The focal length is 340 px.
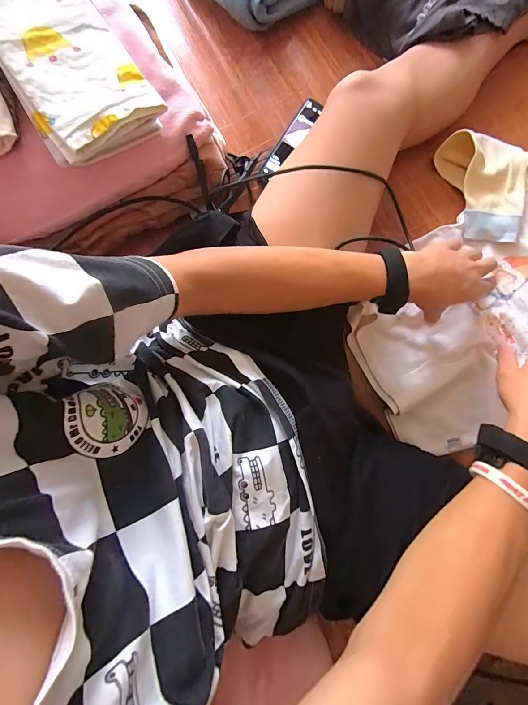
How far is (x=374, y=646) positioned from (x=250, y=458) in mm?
165

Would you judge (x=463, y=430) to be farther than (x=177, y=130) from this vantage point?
Yes

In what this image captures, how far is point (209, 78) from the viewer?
1.767 ft

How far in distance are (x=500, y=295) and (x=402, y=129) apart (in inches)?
11.22

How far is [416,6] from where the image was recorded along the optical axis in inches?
17.26

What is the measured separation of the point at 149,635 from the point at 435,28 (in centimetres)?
76.0

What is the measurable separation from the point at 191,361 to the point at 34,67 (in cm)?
37.3

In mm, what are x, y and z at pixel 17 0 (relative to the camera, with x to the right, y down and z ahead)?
(-286, -411, 335)

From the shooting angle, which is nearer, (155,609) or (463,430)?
(155,609)

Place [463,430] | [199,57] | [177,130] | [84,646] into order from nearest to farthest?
[84,646] → [177,130] → [463,430] → [199,57]

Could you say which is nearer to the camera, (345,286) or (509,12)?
(345,286)

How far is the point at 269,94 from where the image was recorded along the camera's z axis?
1.746 ft

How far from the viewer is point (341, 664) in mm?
297

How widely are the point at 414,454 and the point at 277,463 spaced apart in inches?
7.91

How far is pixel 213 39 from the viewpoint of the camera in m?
0.519

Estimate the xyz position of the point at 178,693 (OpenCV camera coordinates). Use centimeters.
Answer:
(-5.6, 22.0, 26.3)

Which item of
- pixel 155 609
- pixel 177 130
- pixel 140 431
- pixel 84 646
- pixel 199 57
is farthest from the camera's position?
pixel 199 57

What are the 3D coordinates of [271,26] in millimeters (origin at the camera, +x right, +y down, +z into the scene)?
(13, -580, 509)

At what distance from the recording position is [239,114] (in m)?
0.538

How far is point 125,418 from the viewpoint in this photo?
1.019 feet

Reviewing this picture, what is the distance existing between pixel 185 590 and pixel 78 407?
0.161 meters

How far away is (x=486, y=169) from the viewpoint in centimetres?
47.0

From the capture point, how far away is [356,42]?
1.702ft
